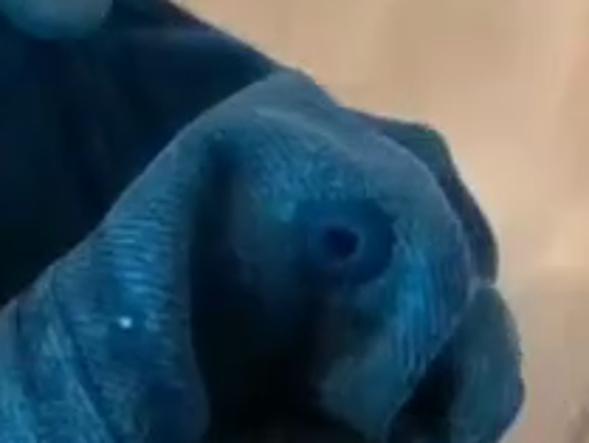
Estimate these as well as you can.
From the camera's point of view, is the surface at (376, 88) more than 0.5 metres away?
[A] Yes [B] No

B

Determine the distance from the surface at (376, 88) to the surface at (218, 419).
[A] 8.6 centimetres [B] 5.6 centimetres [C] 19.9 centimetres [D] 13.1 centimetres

D

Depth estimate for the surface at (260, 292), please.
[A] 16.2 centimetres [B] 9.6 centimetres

B

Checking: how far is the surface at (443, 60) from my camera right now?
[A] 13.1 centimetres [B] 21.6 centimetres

B

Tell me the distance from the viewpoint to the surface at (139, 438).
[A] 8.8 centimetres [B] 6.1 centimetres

A

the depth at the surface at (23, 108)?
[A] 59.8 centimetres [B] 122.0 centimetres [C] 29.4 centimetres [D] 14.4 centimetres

D

